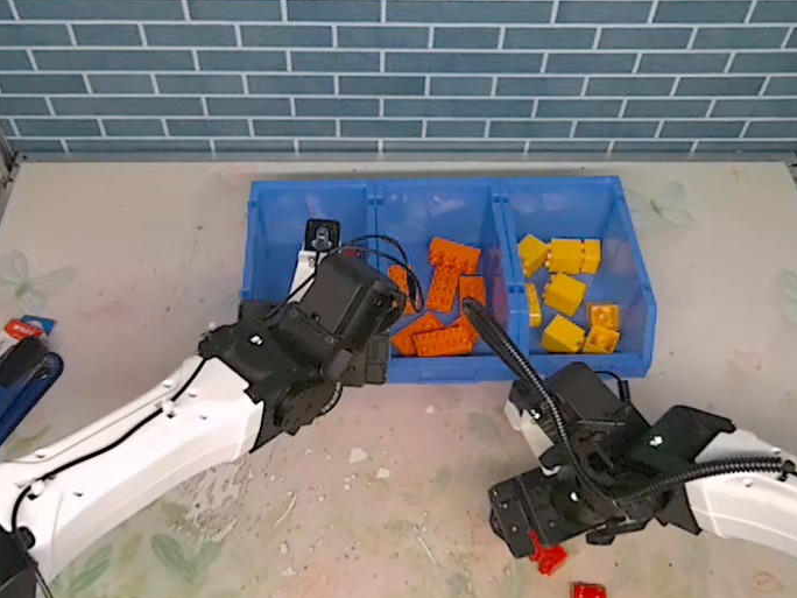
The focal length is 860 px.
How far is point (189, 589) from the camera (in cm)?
86.2
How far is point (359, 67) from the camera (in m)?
1.155
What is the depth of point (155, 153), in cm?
128.0
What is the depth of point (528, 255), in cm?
109.7
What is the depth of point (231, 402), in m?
0.559
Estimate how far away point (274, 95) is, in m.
1.204
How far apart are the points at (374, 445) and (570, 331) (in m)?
0.270
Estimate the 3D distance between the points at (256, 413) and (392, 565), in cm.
39.0
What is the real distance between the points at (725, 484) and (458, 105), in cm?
72.9
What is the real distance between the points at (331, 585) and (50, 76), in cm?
76.2
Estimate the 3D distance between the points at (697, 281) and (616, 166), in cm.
22.4
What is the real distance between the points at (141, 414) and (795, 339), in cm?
86.9
